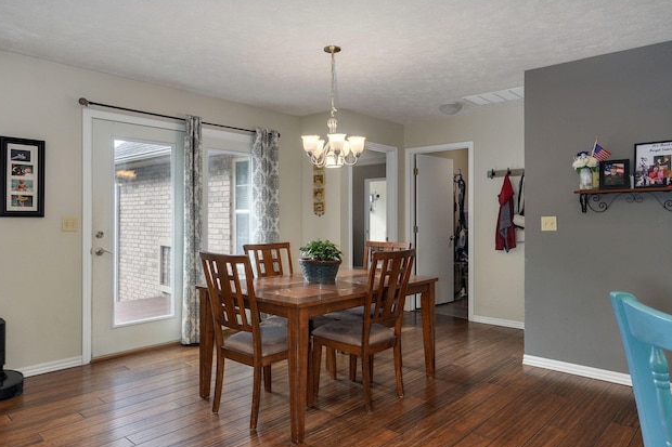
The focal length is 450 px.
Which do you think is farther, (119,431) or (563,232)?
(563,232)

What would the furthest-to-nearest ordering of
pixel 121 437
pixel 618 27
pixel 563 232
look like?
pixel 563 232, pixel 618 27, pixel 121 437

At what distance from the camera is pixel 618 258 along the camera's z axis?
3353 millimetres

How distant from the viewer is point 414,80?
405 centimetres

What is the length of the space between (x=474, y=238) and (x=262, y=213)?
2489 millimetres

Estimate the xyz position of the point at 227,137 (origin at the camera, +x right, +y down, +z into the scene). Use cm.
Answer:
(-113, -89, 472)

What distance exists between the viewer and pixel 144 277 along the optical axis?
416 cm

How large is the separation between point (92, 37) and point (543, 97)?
11.2ft

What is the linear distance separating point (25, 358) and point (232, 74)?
2.75 m

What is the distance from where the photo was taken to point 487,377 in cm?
344

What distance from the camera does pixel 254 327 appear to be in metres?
2.52

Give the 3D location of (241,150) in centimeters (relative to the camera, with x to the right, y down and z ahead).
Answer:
(-102, -78, 486)

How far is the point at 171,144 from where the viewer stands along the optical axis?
4300 millimetres

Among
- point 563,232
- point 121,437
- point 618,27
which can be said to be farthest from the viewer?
point 563,232

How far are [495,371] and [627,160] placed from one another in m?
1.84

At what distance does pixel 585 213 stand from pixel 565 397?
137 cm

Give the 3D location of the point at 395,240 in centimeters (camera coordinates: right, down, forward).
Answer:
(74, 22, 568)

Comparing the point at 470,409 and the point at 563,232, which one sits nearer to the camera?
the point at 470,409

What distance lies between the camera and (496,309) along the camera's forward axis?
5209mm

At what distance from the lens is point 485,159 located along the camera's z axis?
526 centimetres

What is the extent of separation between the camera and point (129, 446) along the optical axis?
234cm

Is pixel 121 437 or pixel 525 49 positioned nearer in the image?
pixel 121 437

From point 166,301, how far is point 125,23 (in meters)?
2.50
